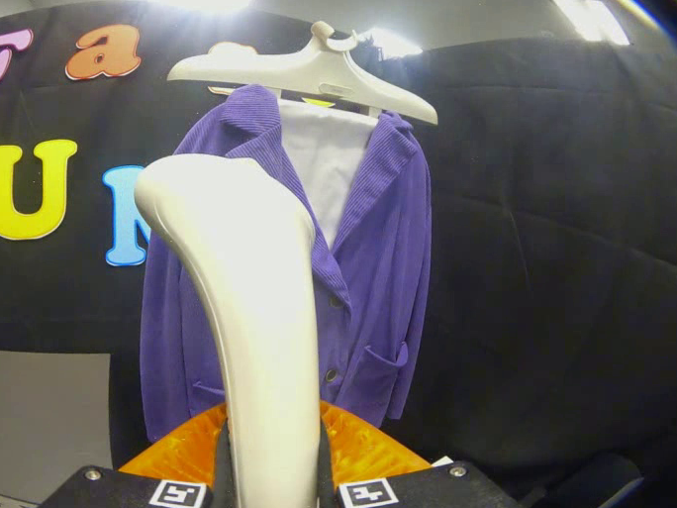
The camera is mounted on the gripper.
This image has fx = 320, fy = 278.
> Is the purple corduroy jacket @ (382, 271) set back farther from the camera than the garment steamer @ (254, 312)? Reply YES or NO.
YES
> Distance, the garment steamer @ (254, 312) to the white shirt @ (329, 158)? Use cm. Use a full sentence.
The direct distance between the garment steamer @ (254, 312) and the white shirt @ (329, 158) works out to 32.2 cm.
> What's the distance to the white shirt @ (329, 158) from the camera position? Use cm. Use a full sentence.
The z-distance from the camera to the white shirt @ (329, 158) is 38.8 cm.
